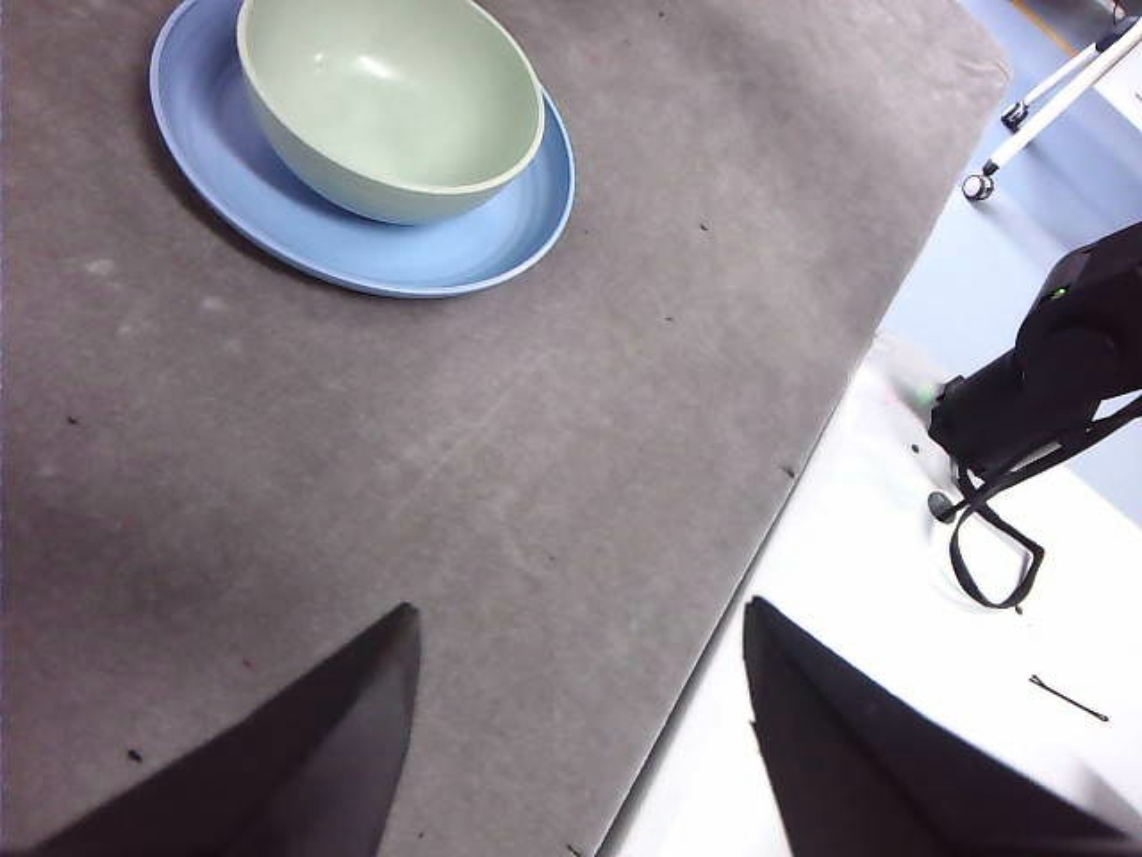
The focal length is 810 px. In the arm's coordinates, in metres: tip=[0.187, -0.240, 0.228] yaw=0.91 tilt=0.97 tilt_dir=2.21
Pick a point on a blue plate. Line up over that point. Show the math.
Blue plate: at (473, 250)
Spot straight below the gripper: (380, 805)
Offset right in the image ≈ 0.011 m
Offset up in the image ≈ 0.250 m
Image right, in the arm's axes = (cos(yaw), sin(yaw)) = (cos(0.91), sin(0.91)) = (0.614, 0.790)
Image up, in the arm's axes = (-sin(yaw), cos(yaw)) = (-0.790, 0.614)
Move = offset right × image right + offset up × image up = 0.011 × (0.614, 0.790) + 0.250 × (-0.790, 0.614) = (-0.191, 0.162) m
Target = tip + move = (0.187, -0.240) + (-0.191, 0.162) = (-0.004, -0.078) m
Distance to move = √((-0.191)² + 0.162²) = 0.250 m
Lined up to begin with (within 0.02 m)? 0.250 ≥ 0.02, so no
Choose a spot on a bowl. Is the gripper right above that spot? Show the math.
Bowl: at (402, 106)
Spot straight below the gripper: (380, 805)
Offset right in the image ≈ -0.035 m (as if seen from straight overhead; perspective puts the point's pixel right of the landing spot)
Offset up in the image ≈ 0.331 m
Image right, in the arm's axes = (cos(yaw), sin(yaw)) = (cos(0.91), sin(0.91)) = (0.614, 0.790)
Image up, in the arm's axes = (-sin(yaw), cos(yaw)) = (-0.790, 0.614)
Move = offset right × image right + offset up × image up = -0.035 × (0.614, 0.790) + 0.331 × (-0.790, 0.614) = (-0.283, 0.176) m
Target = tip + move = (0.187, -0.240) + (-0.283, 0.176) = (-0.096, -0.064) m
Distance to move = √((-0.283)² + 0.176²) = 0.333 m
Lined up (within 0.02 m)? 0.333 ≥ 0.02, so no
